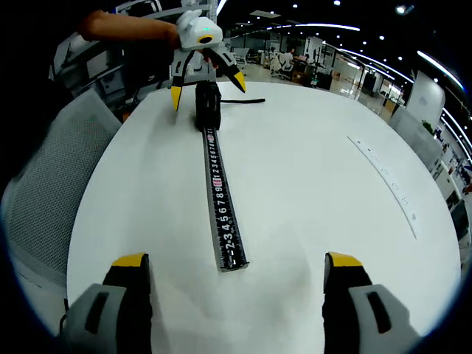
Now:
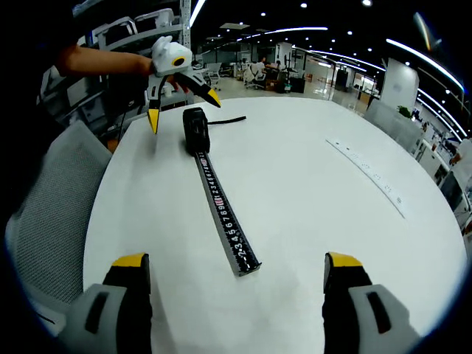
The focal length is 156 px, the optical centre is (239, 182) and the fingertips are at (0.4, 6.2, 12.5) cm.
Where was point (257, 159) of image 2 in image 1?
[269, 144]
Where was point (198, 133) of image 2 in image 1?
[209, 107]
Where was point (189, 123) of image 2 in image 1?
[201, 96]
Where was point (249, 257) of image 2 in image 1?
[237, 252]
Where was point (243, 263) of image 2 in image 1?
[227, 258]
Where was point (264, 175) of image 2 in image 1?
[274, 161]
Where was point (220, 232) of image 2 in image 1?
[211, 217]
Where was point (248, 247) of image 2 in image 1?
[238, 240]
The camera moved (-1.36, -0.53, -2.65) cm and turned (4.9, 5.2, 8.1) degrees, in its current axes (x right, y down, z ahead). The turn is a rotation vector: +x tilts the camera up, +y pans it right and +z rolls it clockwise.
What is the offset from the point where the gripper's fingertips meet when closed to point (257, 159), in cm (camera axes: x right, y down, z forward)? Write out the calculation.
Match in image 1: (269, 144)
Lens distortion: small
Without the rotation = (269, 144) rotated by (-4.9, -5.2, -8.1) degrees = (250, 155)
Shift in x = 250 - 257 = -7 px, too small to triangulate
Estimated depth ≈ 29.7 cm
Right of the camera = (x - centre x) · depth / focal length = (257 - 239) · 29.7 / 156 = 3.4 cm
Down from the camera = (y - centre y) · depth / focal length = (159 - 182) · 29.7 / 156 = -4.4 cm
From the fingertips = (right, down, depth) - fingertips = (3.4, -4.4, 29.7) - (0.4, 6.2, 12.5) = (3.0, -10.6, 17.2) cm
Between the fingers? no
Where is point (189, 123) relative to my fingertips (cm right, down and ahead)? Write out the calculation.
Match in image 1: (201, 96)
Lens distortion: too large to triangulate
Estimated depth ≈ 26.7 cm
Right of the camera ≈ -9.2 cm
Down from the camera ≈ -11.0 cm
From the fingertips = (right, down, depth) - fingertips = (-9.2, -11.0, 26.7) - (0.4, 6.2, 12.5) = (-9.6, -17.2, 14.2) cm
Between the fingers? no
